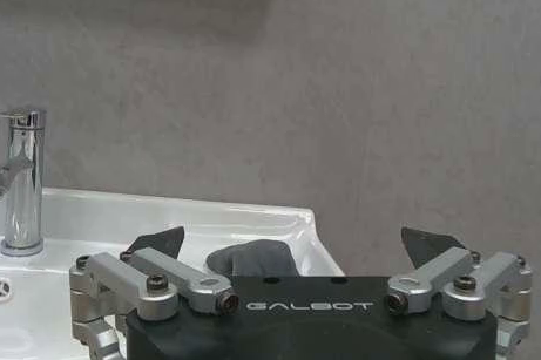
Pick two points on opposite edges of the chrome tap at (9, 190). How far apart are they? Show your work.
Actual size: about 18.9 cm
Opposite edges: (8, 254), (11, 110)
Size in the image = sqrt((11 - 8)^2 + (254 - 110)^2) = 144 px
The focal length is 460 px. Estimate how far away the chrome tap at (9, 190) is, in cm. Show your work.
Depth = focal length * actual size / size in the image = 460 * 18.9 / 144 = 60.4 cm
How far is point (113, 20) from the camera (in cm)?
65.6
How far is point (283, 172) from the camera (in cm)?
72.5
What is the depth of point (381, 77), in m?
0.736
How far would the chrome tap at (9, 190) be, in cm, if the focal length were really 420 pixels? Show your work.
Depth = focal length * actual size / size in the image = 420 * 18.9 / 144 = 55.1 cm
